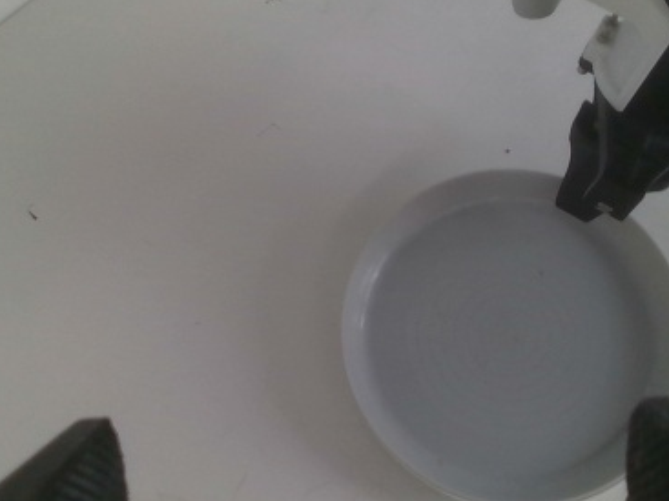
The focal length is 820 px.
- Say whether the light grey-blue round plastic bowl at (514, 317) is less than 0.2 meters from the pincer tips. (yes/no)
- No
